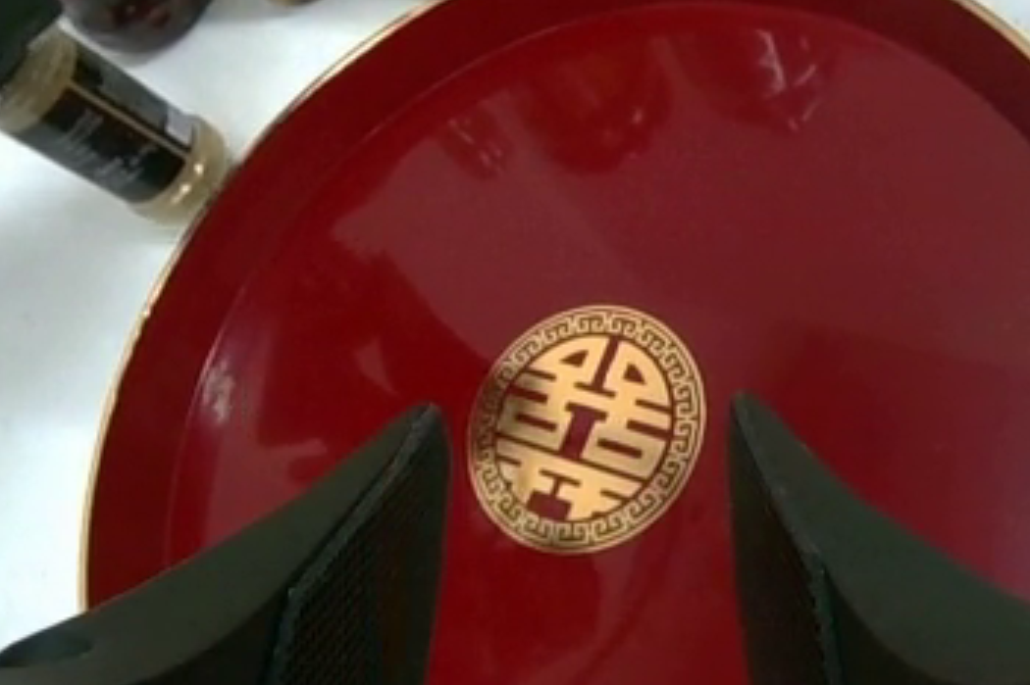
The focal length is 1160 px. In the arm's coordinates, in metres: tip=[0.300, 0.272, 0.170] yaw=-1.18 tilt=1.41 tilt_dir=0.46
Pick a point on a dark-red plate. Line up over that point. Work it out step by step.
Dark-red plate: at (648, 177)
Spot straight below the gripper: (848, 648)
Gap right in the image ~ -0.044 m
Gap up in the image ~ 0.138 m
Image right, in the arm's axes = (cos(yaw), sin(yaw)) = (cos(-1.18), sin(-1.18)) = (0.381, -0.925)
Image up, in the arm's axes = (-sin(yaw), cos(yaw)) = (0.925, 0.381)
Move = gap right * image right + gap up * image up = -0.044 * (0.381, -0.925) + 0.138 * (0.925, 0.381) = (0.111, 0.093) m
Target = tip + move = (0.300, 0.272) + (0.111, 0.093) = (0.411, 0.365) m
Distance to move = sqrt(0.111**2 + 0.093**2) = 0.145 m
Lined up before moving (within 0.02 m)? 0.145 >= 0.02, so no
